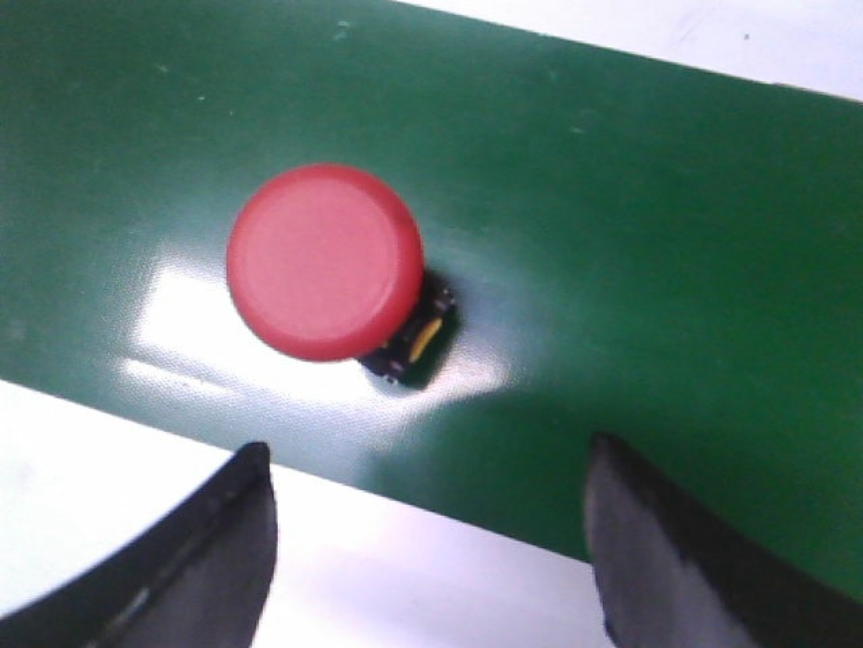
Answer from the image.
### you're the gripper. is the red button near (x=325, y=249) less than 3 inches from your fingertips?
yes

